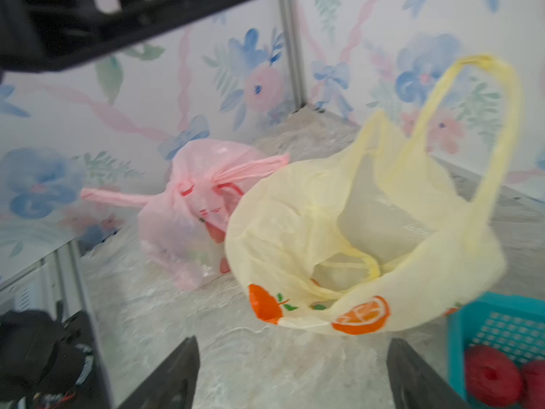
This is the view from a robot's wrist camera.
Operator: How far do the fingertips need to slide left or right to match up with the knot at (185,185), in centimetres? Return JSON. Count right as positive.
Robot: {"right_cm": -19.5}
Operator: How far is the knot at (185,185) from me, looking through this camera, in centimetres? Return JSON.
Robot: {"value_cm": 41.3}
